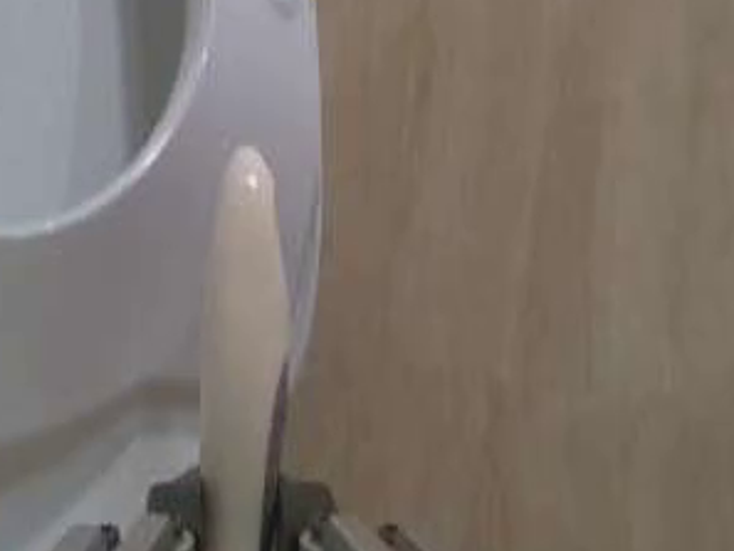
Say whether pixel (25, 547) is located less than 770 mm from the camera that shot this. yes
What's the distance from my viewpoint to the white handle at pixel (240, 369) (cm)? 19.5
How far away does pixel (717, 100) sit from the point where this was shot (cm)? 63.8
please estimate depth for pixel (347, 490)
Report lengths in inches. 30.0
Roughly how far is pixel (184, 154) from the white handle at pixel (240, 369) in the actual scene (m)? 0.160
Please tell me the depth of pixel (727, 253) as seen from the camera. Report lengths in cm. 62.5
